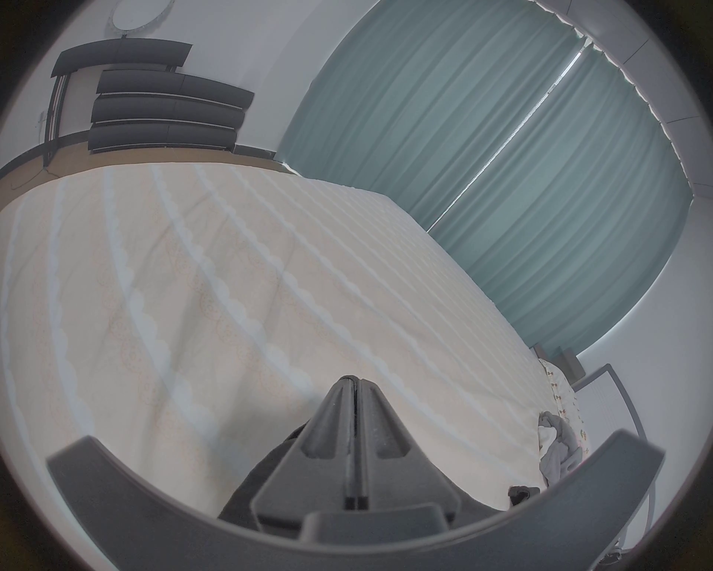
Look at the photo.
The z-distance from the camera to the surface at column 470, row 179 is 41.5 in.
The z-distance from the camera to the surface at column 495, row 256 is 44.7 in.
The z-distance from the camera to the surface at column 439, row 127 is 40.0 in.
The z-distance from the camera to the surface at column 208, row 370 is 4.3 in.
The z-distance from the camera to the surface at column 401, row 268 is 17.1 in.
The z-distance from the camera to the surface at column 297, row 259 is 9.8 in.
